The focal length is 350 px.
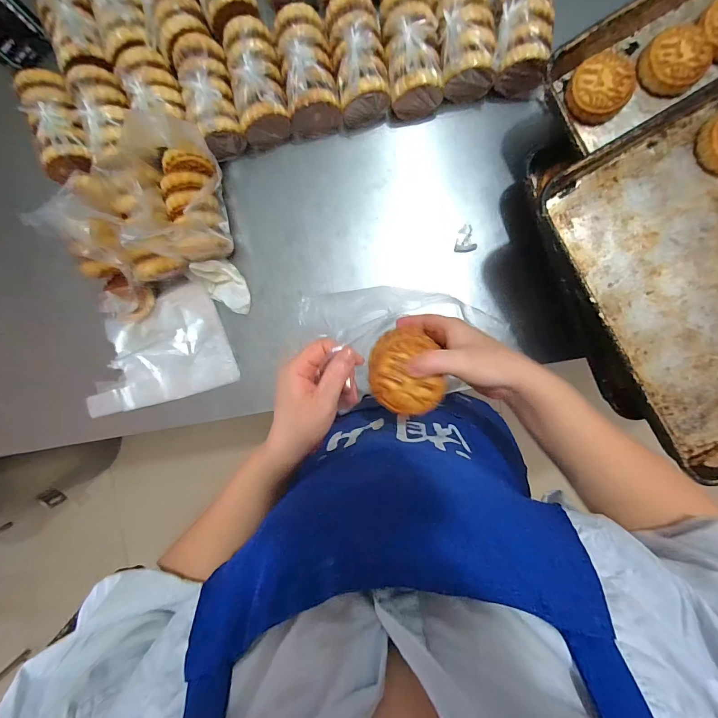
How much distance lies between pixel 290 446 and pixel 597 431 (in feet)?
0.91

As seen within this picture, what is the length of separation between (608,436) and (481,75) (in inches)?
20.67

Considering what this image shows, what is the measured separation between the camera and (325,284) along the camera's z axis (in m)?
0.60

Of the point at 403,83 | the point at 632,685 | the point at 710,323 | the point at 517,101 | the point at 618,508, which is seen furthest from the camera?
the point at 517,101

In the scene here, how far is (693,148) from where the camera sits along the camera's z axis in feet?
1.42

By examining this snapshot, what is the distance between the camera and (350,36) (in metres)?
0.50

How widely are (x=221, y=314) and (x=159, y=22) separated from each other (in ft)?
1.43

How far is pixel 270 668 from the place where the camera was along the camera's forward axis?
6.41 inches

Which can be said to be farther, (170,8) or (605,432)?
(170,8)

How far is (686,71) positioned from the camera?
0.45 m

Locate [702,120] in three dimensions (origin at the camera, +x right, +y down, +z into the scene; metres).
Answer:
(0.422, -0.293, 0.434)

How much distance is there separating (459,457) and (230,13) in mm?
694

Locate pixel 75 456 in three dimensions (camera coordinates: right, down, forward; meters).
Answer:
(-1.049, 0.361, 1.309)

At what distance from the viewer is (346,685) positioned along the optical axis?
149 millimetres

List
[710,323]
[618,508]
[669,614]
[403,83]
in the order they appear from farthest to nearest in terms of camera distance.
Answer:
[403,83]
[710,323]
[618,508]
[669,614]

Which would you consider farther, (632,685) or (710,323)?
(710,323)

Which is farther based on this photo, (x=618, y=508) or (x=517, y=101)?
(x=517, y=101)

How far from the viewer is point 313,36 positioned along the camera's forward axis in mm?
510

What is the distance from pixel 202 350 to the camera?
60.3cm

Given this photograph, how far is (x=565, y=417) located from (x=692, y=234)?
333 mm

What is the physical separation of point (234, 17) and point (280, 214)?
276 mm

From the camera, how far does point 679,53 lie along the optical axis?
0.45 meters

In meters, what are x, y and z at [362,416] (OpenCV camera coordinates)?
(0.005, 0.073, 0.449)
